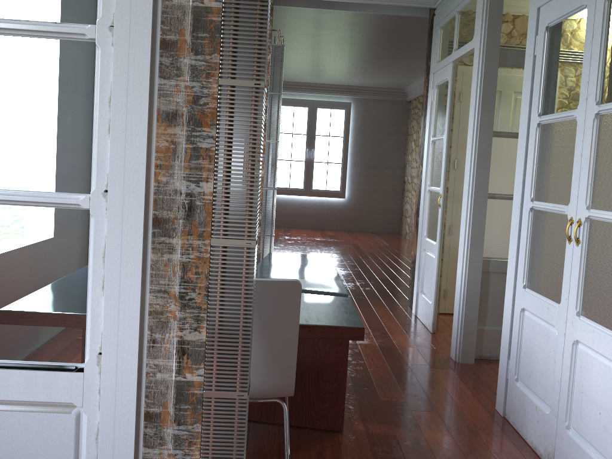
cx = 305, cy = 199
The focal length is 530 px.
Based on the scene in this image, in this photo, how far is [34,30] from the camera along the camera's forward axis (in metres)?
1.33

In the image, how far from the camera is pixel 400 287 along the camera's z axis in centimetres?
599

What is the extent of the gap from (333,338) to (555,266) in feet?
3.70

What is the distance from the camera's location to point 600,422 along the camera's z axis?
2.05m

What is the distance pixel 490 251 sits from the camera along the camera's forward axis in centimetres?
373

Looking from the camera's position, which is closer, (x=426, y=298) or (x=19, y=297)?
(x=19, y=297)

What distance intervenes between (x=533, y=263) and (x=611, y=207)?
673 mm

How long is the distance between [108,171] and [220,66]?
395 millimetres

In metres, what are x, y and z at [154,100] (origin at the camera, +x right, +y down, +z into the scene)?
(-0.39, -0.26, 1.35)

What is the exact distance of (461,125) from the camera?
481cm

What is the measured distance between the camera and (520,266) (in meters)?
2.78

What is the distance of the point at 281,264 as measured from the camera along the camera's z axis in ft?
11.1

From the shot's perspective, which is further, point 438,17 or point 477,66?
point 438,17

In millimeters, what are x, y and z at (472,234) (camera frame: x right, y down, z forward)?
(1134, 236, 3605)

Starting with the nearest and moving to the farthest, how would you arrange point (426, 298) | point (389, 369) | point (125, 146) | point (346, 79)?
point (125, 146)
point (389, 369)
point (426, 298)
point (346, 79)

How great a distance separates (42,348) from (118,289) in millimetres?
264

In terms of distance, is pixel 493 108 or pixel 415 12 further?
pixel 415 12

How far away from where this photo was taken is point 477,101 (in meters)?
3.57

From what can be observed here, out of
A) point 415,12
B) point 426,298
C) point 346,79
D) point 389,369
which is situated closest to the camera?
point 389,369

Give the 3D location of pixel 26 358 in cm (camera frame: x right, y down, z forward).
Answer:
(-74, 42, 140)

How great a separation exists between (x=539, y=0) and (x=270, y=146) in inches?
92.1

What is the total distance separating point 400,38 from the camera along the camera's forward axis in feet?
22.2

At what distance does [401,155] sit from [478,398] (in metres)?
8.33
